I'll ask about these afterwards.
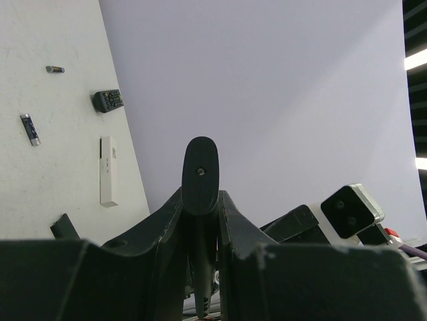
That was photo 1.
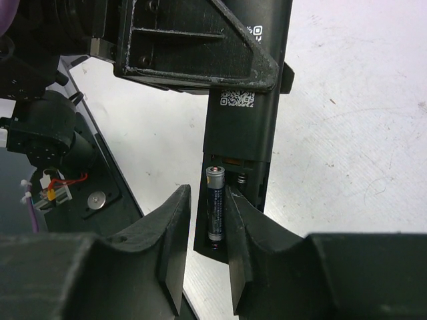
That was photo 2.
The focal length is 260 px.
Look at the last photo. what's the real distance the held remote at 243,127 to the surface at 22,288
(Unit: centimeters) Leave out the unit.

11.6

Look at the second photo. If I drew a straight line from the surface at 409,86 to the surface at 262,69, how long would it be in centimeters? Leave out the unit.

41.5

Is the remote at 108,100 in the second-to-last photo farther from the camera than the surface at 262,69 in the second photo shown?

yep

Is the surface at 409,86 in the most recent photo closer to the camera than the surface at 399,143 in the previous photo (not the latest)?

yep

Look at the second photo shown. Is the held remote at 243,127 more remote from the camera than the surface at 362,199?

nope

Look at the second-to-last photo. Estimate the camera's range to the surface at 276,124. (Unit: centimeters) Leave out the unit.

82.4

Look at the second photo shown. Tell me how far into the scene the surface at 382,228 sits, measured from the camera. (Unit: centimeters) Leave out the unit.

33.1

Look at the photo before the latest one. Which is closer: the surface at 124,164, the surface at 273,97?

surface at 124,164

